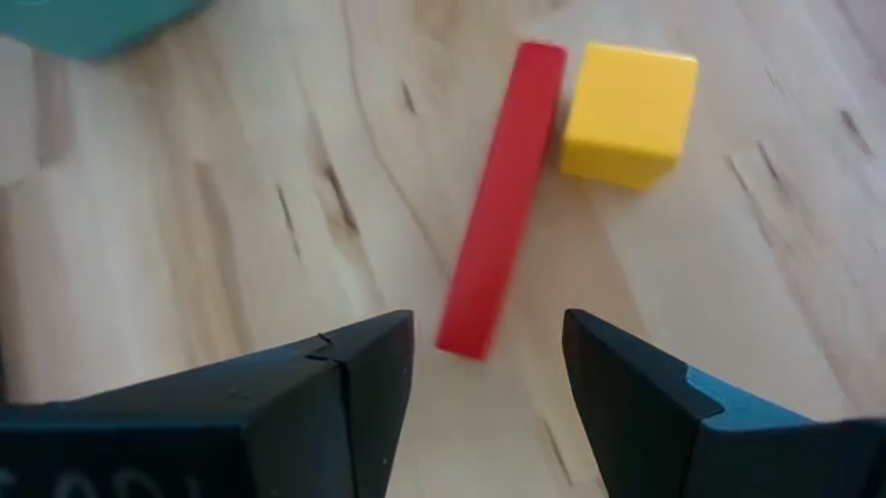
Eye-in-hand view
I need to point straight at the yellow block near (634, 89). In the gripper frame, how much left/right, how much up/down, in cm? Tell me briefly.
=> Go 4.0cm right and 5.6cm up.
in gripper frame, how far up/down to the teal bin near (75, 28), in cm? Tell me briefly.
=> Move 7.7cm up.
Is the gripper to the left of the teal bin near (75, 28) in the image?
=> no
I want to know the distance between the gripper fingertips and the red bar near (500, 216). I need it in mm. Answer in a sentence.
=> From the end effector fingertips to the red bar near (500, 216) it is 31mm.
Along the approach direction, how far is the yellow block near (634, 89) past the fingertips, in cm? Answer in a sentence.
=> Projected onto the approach axis, the distance from the fingertips to the yellow block near (634, 89) comes to 3.0cm.
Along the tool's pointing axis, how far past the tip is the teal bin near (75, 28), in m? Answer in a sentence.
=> The fingertips would come level with the teal bin near (75, 28) after a forward move of 0.080m.
